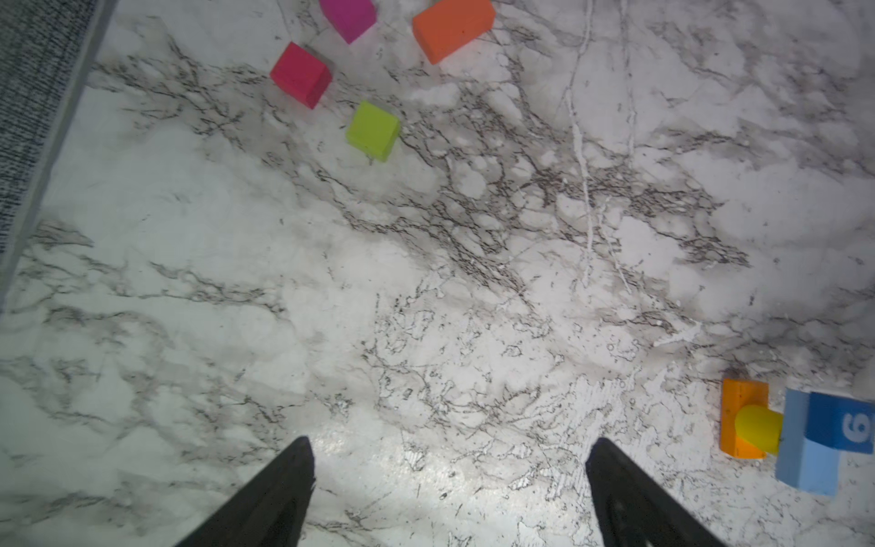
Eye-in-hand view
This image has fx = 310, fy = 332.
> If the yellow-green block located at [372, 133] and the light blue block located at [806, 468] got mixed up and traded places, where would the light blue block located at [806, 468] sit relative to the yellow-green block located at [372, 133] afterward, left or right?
left
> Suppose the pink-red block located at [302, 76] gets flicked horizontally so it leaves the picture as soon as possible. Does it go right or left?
left
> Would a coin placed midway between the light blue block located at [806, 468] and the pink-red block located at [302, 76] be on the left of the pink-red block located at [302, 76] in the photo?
no
